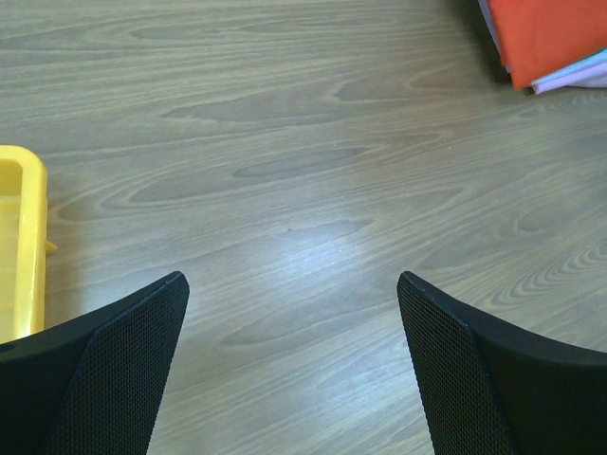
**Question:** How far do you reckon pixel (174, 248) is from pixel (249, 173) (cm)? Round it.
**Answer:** 10 cm

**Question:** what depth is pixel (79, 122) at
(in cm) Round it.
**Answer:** 33 cm

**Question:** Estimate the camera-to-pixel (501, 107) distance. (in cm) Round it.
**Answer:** 50 cm

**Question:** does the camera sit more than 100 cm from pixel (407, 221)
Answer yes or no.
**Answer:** No

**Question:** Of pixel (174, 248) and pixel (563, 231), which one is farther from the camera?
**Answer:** Pixel (563, 231)

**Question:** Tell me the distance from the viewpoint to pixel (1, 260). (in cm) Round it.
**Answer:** 28 cm

